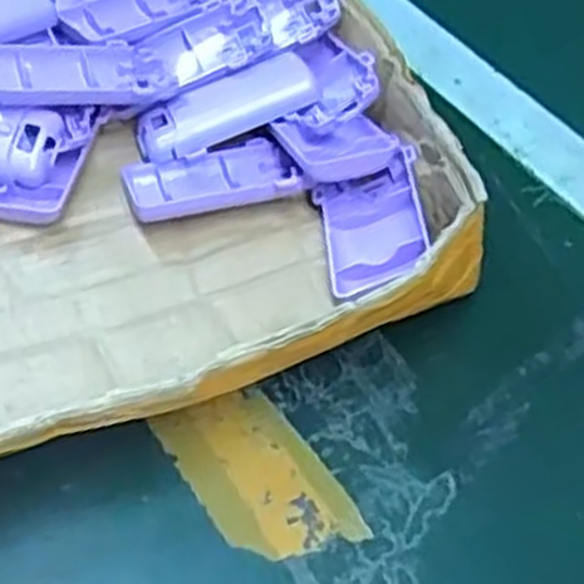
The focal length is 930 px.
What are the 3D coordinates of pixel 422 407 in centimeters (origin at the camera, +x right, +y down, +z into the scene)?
(5.4, 4.8, 40.4)

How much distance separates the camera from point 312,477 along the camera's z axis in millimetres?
380

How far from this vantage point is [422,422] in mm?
400

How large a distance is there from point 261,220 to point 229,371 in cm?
12.0

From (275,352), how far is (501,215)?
0.566 ft

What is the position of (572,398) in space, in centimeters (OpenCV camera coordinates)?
(11.9, 4.5, 41.5)

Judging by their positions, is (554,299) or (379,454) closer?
(379,454)

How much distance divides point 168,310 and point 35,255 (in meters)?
0.074

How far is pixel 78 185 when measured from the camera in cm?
45.1

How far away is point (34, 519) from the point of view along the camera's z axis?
35.9cm

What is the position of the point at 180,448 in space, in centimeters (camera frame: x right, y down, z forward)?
(-4.5, 6.3, 37.8)

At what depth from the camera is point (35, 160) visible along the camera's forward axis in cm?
43.5

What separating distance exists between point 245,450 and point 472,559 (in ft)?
0.310

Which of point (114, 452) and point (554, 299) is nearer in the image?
point (114, 452)

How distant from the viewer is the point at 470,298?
1.440 ft

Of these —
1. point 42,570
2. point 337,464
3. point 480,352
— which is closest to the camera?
point 42,570

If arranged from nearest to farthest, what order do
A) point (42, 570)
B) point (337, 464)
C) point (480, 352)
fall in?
point (42, 570) < point (337, 464) < point (480, 352)

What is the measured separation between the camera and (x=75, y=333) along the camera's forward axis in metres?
0.399

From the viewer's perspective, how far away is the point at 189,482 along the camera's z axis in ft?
1.219

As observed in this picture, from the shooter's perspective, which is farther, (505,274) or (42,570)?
(505,274)

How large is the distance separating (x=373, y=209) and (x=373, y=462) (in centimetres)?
11.9

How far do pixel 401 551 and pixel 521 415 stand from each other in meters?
0.084

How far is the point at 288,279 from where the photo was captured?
42.1 centimetres
